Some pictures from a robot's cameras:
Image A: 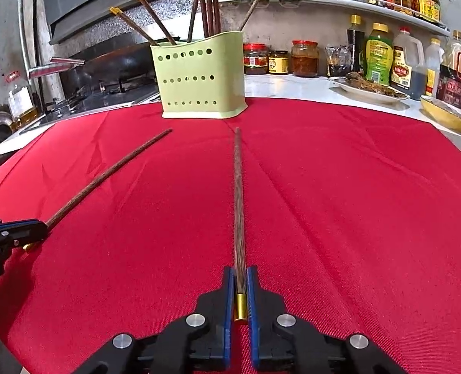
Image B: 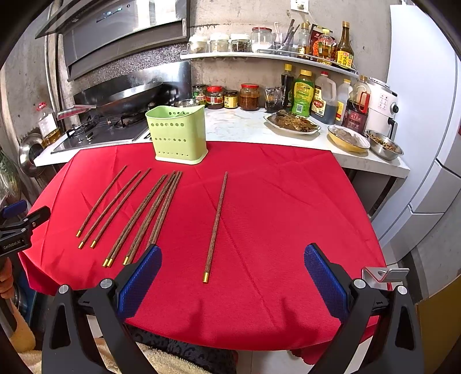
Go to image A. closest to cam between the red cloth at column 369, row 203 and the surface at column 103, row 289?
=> the surface at column 103, row 289
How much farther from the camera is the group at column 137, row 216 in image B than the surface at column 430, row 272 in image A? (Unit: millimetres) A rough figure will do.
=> 198 mm
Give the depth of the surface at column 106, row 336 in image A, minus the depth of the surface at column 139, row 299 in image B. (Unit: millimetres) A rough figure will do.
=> 28 mm
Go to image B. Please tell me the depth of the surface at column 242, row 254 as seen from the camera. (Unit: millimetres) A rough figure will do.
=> 267 mm
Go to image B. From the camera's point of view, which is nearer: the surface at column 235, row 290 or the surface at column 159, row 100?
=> the surface at column 235, row 290
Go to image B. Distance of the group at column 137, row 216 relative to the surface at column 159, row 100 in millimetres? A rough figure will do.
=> 804 mm
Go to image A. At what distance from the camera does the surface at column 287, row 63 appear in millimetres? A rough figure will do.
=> 723 mm
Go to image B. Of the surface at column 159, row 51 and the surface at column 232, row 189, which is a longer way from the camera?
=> the surface at column 159, row 51
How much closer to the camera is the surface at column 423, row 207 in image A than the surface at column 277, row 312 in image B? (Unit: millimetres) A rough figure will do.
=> 36 mm
